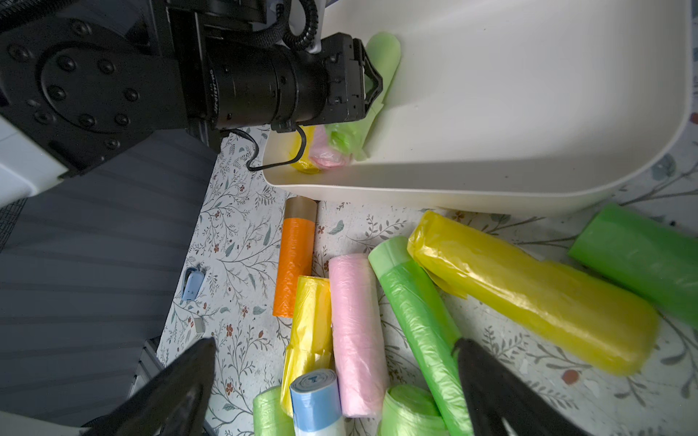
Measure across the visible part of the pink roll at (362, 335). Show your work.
True size ≈ 4.7 cm
Opposite edges: (333, 340), (382, 333)
Apparent size = √((382 - 333)² + (340 - 333)²) = 49 px
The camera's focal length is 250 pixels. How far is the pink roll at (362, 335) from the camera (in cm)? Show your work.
Depth = focal length · true size / apparent size = 250 · 4.7 / 49 = 24.0 cm
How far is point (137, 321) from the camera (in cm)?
57.0
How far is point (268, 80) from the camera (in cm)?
17.1
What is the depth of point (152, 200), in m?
0.575
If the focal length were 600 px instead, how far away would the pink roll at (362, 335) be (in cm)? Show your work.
Depth = focal length · true size / apparent size = 600 · 4.7 / 49 = 57.6 cm
